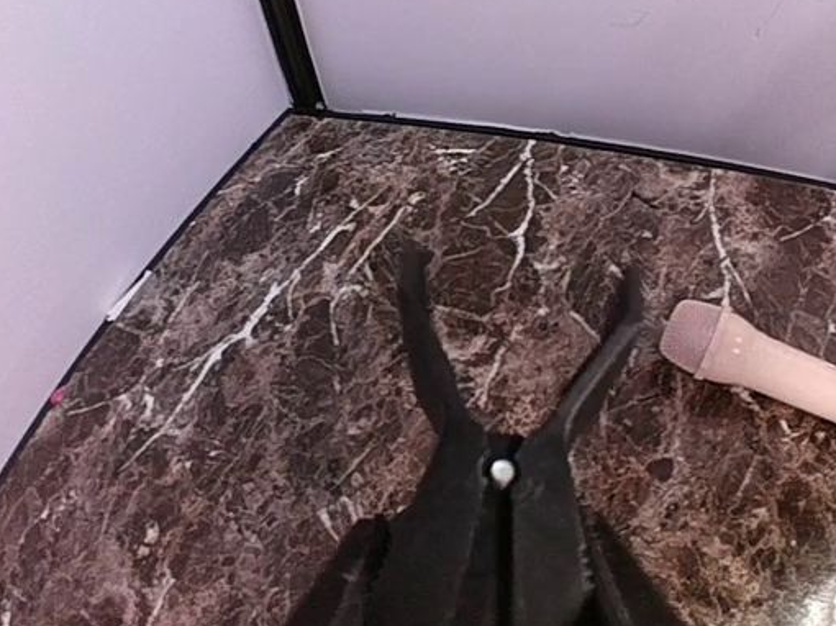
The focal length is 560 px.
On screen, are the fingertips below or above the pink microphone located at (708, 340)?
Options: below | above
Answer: below
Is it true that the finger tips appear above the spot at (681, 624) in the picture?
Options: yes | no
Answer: yes
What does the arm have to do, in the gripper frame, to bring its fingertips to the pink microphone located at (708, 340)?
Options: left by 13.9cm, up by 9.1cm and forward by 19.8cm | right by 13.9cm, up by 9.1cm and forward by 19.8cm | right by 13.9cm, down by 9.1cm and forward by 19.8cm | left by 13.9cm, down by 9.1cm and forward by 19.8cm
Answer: right by 13.9cm, down by 9.1cm and forward by 19.8cm
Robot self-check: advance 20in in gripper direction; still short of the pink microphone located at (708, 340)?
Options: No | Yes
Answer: No
